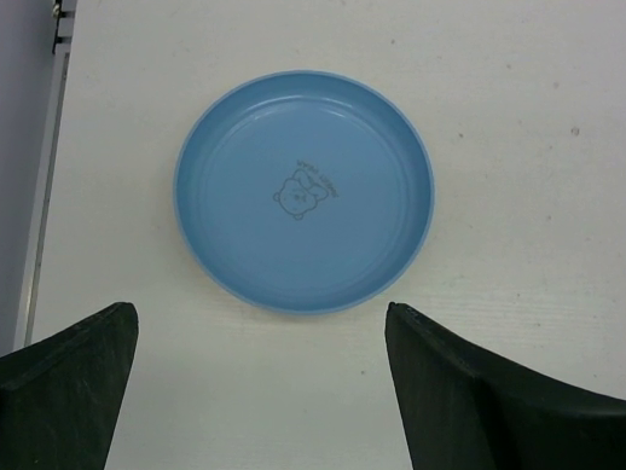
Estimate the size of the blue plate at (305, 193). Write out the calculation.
Actual span ~ 20.5 cm
Edges: (174, 192), (433, 192)
Span in the image = 433 - 174 = 259 px
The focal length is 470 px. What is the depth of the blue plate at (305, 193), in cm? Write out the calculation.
Distance = focal length * actual span / span in the image = 470 * 20.5 / 259 = 37.2 cm
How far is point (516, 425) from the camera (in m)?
0.070
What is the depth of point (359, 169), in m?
0.392
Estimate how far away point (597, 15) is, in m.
0.421
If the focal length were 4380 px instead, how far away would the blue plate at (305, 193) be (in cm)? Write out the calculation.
Distance = focal length * actual span / span in the image = 4380 * 20.5 / 259 = 346.7 cm
